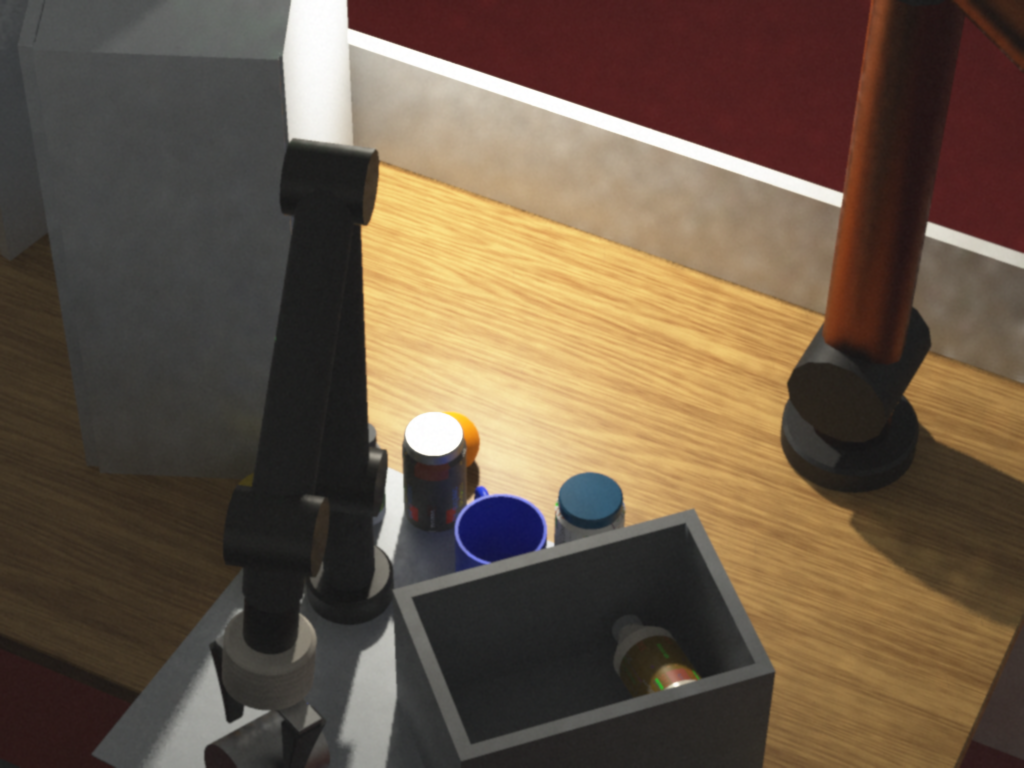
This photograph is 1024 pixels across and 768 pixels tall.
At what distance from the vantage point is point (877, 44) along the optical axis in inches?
98.22

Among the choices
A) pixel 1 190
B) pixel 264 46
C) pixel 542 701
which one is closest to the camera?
pixel 264 46

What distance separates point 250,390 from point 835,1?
1.88 metres

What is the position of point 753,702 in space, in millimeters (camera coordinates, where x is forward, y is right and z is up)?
(2562, 221, -291)

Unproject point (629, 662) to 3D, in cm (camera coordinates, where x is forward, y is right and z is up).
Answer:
(264.9, 11.1, -26.3)

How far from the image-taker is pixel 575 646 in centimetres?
273.8

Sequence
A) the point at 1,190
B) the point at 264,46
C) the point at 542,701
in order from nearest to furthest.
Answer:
1. the point at 264,46
2. the point at 542,701
3. the point at 1,190

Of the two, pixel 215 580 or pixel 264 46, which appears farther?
pixel 215 580

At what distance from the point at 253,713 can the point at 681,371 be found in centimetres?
62.1

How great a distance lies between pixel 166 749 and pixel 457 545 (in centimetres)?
34.1

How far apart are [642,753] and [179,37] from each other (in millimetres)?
770

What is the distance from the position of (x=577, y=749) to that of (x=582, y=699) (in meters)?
0.20

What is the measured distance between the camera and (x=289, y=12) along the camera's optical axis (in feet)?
8.22

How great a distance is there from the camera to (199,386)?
2.80 m

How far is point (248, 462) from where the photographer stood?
2881mm

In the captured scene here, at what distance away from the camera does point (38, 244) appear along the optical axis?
312.4 centimetres

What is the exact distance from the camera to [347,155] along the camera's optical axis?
7.753 feet

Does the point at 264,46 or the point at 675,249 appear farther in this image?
the point at 675,249

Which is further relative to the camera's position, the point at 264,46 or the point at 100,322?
the point at 100,322

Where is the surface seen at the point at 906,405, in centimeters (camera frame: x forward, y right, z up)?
(293.0, 41.2, -2.2)

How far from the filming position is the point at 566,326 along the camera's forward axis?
9.999 feet

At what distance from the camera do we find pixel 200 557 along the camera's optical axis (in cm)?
283.4

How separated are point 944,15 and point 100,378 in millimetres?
917
